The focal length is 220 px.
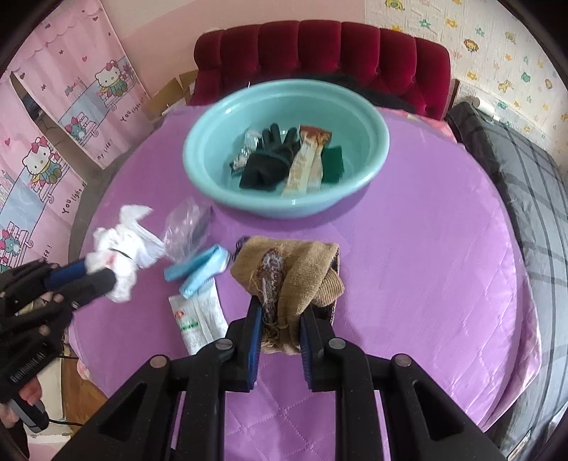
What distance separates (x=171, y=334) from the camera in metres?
0.25

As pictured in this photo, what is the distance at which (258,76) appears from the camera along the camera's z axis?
31.29 inches

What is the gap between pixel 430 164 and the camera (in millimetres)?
295

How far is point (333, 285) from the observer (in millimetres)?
113

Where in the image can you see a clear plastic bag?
[188, 223]

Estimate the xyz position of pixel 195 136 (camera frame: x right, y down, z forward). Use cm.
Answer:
(-11.9, -15.5, 26.5)

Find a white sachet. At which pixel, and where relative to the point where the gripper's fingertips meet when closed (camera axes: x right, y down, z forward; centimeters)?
(199,319), offset (-9.9, 5.3, 11.3)

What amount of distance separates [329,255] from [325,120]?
0.980 feet

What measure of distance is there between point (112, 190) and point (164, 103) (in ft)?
3.18

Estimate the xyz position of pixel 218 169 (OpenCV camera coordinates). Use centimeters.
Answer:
(-9.5, -11.8, 31.1)

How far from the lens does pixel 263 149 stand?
1.006 feet

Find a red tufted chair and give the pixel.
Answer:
(320, 46)

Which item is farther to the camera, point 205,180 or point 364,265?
point 364,265

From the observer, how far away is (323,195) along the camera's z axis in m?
0.19

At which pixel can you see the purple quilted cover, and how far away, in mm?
(426, 248), 245 mm

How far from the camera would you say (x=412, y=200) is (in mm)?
276

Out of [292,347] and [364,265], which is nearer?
[292,347]

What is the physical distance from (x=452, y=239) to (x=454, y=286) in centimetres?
6.9

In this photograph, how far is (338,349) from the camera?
7.5 cm

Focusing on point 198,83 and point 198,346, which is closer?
point 198,346

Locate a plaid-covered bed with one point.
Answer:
(525, 170)

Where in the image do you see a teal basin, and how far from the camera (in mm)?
[355,117], 271 mm

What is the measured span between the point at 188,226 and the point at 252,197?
0.08 meters
